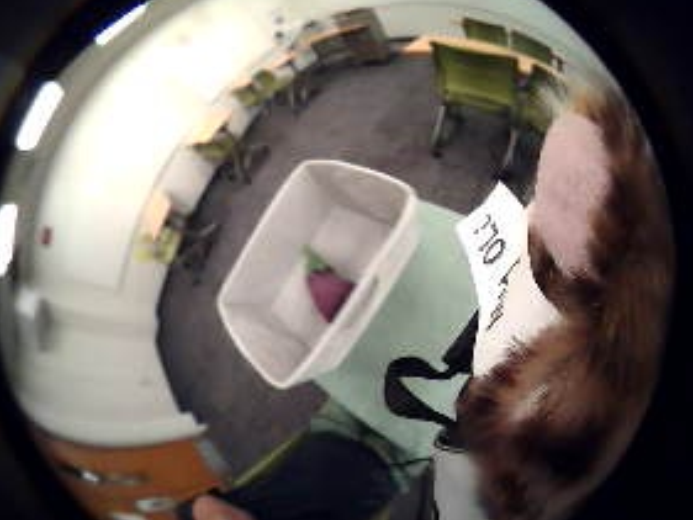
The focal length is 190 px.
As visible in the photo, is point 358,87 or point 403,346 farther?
point 358,87

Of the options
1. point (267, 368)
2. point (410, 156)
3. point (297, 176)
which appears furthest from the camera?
point (410, 156)

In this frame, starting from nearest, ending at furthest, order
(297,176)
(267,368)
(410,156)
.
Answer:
(267,368) < (297,176) < (410,156)

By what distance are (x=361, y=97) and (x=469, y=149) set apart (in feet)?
4.19

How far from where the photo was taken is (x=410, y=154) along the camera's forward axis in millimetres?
1319

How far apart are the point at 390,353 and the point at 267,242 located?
338mm

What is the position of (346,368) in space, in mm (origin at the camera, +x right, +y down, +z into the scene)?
(7, 223, 367)

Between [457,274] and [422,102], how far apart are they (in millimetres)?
1918

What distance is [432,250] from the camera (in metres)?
0.39

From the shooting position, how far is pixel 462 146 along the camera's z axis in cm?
122.8

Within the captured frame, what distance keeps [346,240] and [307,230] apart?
0.320ft

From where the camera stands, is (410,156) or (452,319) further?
(410,156)

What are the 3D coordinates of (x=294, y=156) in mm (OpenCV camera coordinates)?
(-470, -1013, 1655)

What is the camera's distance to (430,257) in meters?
0.39

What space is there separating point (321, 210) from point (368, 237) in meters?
0.13

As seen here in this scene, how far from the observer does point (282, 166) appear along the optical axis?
1.67m

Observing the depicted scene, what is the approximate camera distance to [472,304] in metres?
0.34

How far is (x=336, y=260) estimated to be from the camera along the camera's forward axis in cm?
43.9

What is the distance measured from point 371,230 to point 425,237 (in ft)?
0.39

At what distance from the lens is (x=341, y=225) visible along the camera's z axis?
0.46 m

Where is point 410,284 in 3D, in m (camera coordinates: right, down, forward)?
(0.130, 0.050, 0.386)

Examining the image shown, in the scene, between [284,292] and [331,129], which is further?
[331,129]

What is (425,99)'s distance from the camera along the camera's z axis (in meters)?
1.44
